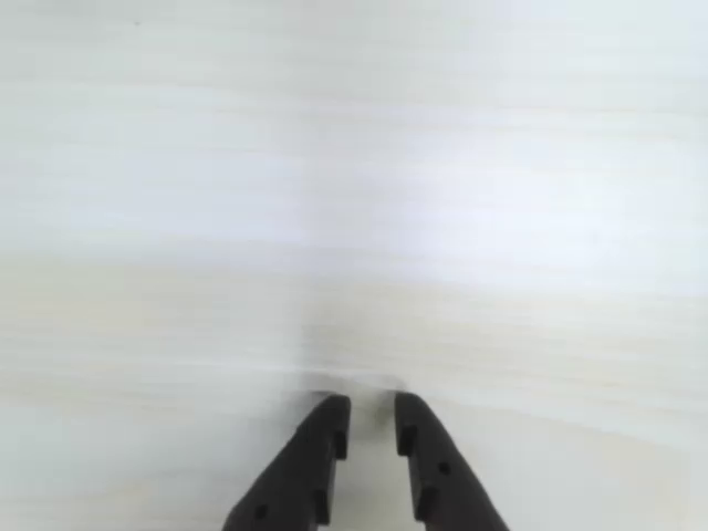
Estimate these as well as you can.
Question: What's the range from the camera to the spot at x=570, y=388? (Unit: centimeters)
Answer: approx. 12.8 cm

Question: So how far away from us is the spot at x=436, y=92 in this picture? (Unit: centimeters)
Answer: approx. 12.6 cm

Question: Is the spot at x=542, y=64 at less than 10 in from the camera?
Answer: yes

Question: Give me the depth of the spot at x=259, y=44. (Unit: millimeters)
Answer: approx. 128 mm

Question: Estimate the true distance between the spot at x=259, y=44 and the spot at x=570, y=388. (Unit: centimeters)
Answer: approx. 15.4 cm

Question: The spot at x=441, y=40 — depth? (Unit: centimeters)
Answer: approx. 12.5 cm

